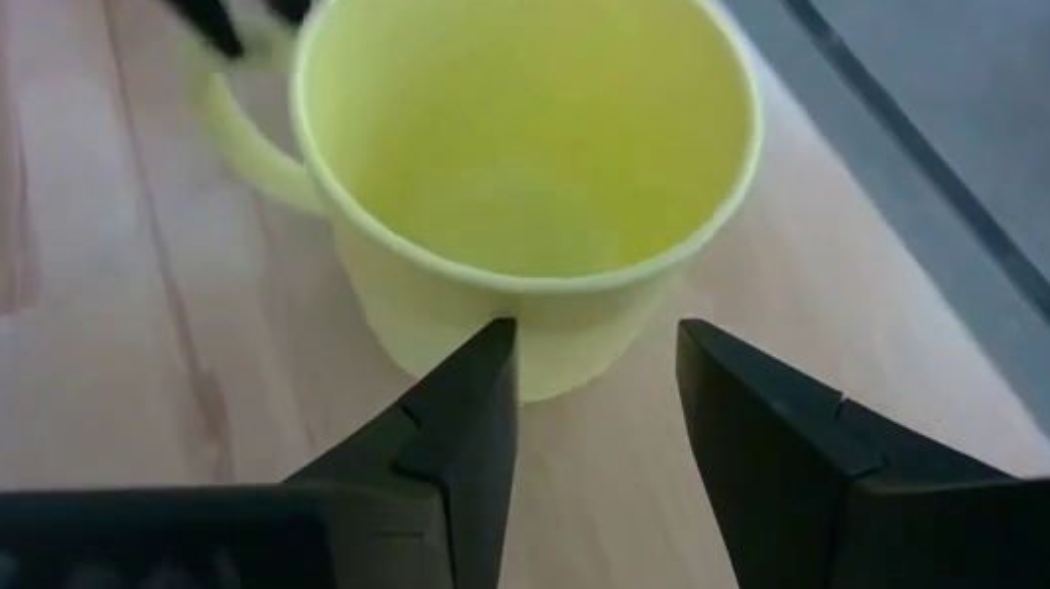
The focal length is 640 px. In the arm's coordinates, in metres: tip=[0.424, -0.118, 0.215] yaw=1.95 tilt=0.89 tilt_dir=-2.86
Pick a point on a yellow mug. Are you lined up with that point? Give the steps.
Yellow mug: pixel (523, 91)
Going straight down, the gripper lands at: (556, 444)
Offset right in the picture ≈ -0.016 m
Offset up in the picture ≈ 0.075 m
Picture right, in the arm's axes = (cos(yaw), sin(yaw)) = (cos(1.95), sin(1.95)) = (-0.370, 0.929)
Picture up, in the arm's axes = (-sin(yaw), cos(yaw)) = (-0.929, -0.370)
Move = offset right * picture right + offset up * picture up = -0.016 * (-0.370, 0.929) + 0.075 * (-0.929, -0.370) = (-0.064, -0.043) m
Target = tip + move = (0.424, -0.118) + (-0.064, -0.043) = (0.360, -0.161) m
Length of the move = sqrt((-0.064)^2 + (-0.043)^2) = 0.077 m
Lined up (within 0.02 m)? 0.077 >= 0.02, so no
